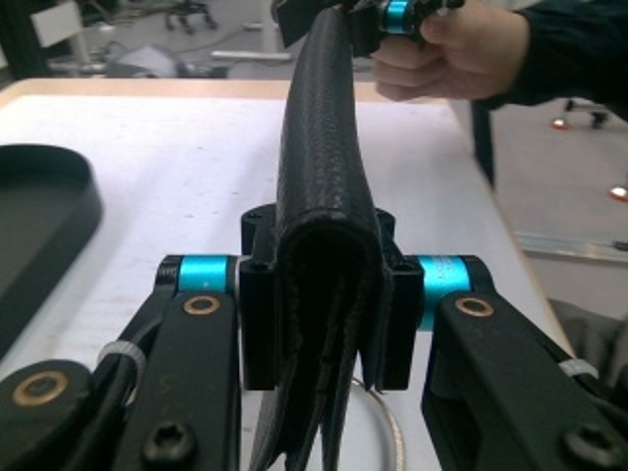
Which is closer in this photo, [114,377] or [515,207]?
[114,377]

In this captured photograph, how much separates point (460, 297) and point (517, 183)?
1.638 m

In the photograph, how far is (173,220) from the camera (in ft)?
0.983

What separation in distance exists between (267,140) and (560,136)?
72.27 inches

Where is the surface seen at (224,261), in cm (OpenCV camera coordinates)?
(-1.9, 0.6, 8.8)

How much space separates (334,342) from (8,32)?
134.9 centimetres

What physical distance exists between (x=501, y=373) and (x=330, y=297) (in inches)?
1.16

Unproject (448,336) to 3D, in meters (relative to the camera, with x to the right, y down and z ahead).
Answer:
(0.022, 0.017, 0.072)

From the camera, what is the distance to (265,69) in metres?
2.509

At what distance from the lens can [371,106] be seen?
46.9cm

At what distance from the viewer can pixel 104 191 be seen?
328mm

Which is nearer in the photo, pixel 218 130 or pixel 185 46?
pixel 218 130

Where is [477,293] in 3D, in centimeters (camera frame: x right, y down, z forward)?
(2.9, 1.0, 8.0)

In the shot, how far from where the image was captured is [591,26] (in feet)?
1.050

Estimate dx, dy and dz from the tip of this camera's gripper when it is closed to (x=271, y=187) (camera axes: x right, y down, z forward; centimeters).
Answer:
(-3.4, -4.4, 22.4)

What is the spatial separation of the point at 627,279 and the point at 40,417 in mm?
1404

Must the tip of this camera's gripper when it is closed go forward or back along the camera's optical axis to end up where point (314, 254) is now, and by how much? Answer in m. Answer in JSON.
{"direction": "back", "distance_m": 0.039}

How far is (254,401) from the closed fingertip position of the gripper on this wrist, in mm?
112

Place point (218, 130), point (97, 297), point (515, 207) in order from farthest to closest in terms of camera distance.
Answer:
point (515, 207)
point (218, 130)
point (97, 297)

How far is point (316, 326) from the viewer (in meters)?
0.079

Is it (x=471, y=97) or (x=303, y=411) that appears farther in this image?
(x=471, y=97)

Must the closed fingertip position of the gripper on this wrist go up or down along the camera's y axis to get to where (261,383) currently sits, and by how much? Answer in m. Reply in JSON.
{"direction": "down", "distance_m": 0.023}

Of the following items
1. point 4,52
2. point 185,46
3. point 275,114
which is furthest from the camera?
point 185,46

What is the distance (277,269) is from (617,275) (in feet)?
4.490

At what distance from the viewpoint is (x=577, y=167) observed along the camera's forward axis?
1655mm

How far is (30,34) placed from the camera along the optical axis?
41.62 inches

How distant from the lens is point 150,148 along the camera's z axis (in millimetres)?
385
